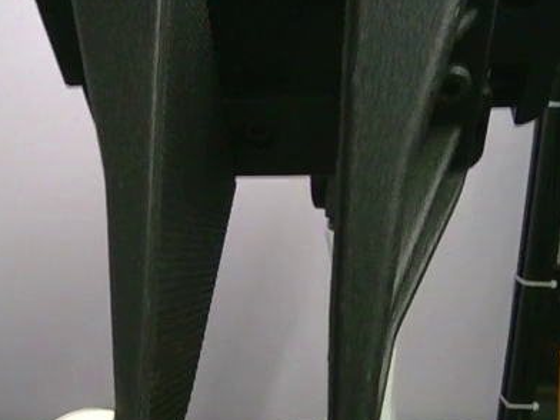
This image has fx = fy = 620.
Give me the depth of the spot at pixel (475, 199). Give it in inches. Answer: Around 31.0 inches.
What distance separates the spot at pixel (475, 199) from the spot at pixel (400, 17) in inches? Answer: Around 29.0 inches.
Could you estimate how far the spot at pixel (87, 9) is from the camera in inches? Answer: Around 3.4 inches.
Work out how far the spot at pixel (370, 222) is from the spot at pixel (87, 9). Give it in inches. Answer: Around 1.9 inches.
